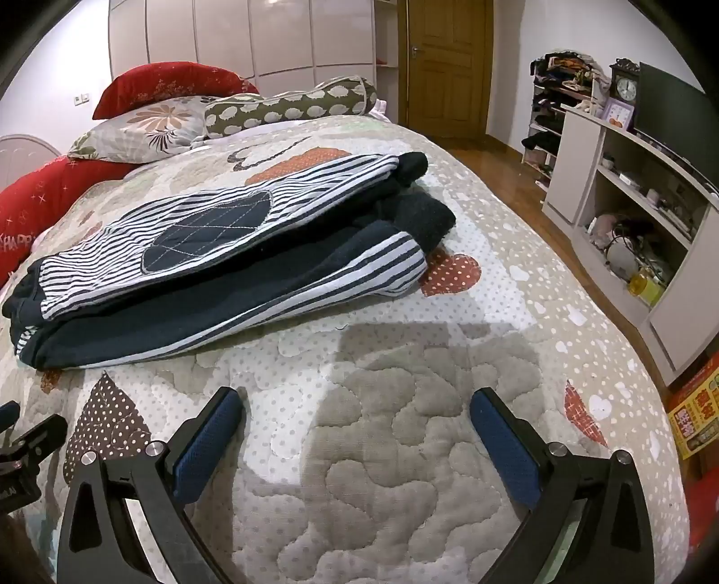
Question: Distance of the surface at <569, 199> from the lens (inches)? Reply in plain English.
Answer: The camera is separated from the surface at <569, 199> by 39.1 inches.

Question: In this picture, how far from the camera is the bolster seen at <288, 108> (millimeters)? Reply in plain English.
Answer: Along the camera's viewing axis, the bolster seen at <288, 108> is 487 millimeters out.

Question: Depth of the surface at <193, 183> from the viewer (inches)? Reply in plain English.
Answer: The distance from the camera to the surface at <193, 183> is 11.5 inches.

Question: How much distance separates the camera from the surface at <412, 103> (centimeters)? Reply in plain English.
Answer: The range from the camera to the surface at <412, 103> is 201.7 centimeters.

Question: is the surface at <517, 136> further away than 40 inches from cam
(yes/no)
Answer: yes

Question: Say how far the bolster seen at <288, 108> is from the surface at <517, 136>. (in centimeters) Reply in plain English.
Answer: The Euclidean distance from the bolster seen at <288, 108> to the surface at <517, 136> measures 240.8 centimeters.

